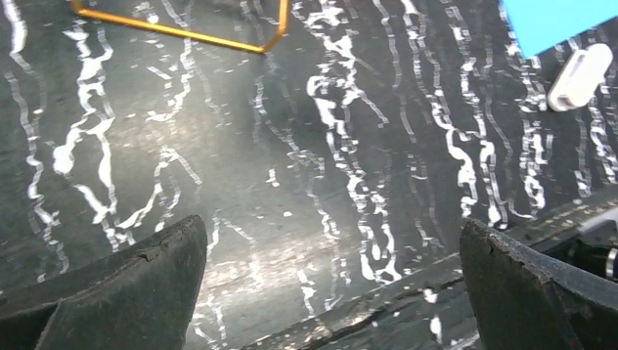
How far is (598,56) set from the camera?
1.711 feet

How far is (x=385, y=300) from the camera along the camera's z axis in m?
0.42

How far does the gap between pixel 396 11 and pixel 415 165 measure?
0.17 metres

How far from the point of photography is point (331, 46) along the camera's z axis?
414mm

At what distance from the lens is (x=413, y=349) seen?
1.395 feet

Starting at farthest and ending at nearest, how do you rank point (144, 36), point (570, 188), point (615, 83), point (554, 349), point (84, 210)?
point (615, 83), point (570, 188), point (144, 36), point (84, 210), point (554, 349)

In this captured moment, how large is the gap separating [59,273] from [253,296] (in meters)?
0.15

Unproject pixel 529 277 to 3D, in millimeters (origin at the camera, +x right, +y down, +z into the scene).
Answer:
(50, 23, 92)

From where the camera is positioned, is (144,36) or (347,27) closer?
(144,36)

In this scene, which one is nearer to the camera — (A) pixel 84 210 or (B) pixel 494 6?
(A) pixel 84 210

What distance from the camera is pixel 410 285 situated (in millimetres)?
431

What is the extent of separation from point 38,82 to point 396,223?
327mm

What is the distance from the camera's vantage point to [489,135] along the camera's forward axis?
0.48 metres

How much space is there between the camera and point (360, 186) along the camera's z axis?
0.41 metres

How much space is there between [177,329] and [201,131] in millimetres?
255

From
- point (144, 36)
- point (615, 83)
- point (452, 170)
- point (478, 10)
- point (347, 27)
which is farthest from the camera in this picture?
point (615, 83)

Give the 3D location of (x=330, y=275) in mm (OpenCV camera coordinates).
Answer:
(20, 94, 395)

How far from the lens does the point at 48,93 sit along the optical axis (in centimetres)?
32.1

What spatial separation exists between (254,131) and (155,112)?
8.2cm

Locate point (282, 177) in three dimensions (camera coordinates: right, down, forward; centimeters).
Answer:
(-2.3, 0.2, 38.5)

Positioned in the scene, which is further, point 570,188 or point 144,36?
point 570,188

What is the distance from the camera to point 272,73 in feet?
1.27

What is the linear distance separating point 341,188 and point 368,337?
0.15 metres
